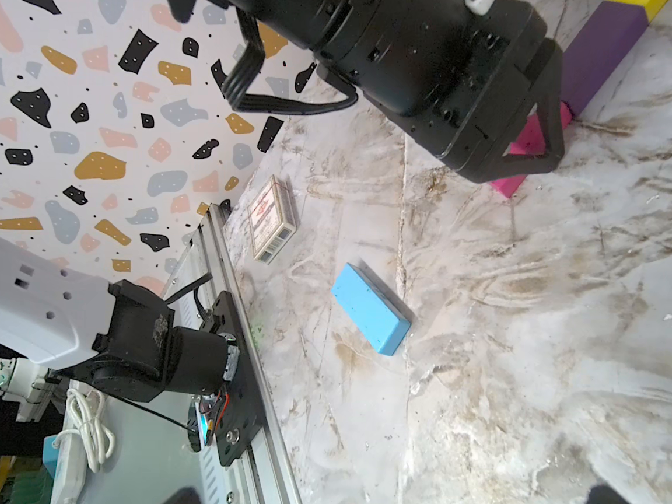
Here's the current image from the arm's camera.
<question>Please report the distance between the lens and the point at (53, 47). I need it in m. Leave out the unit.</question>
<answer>0.552</answer>
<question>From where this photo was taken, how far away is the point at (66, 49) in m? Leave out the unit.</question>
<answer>0.556</answer>
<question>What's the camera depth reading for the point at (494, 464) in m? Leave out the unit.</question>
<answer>0.199</answer>
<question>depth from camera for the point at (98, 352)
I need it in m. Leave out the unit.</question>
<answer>0.364</answer>
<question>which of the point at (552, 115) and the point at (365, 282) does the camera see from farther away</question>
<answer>point at (365, 282)</answer>
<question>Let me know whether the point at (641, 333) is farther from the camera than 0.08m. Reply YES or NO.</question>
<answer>YES</answer>
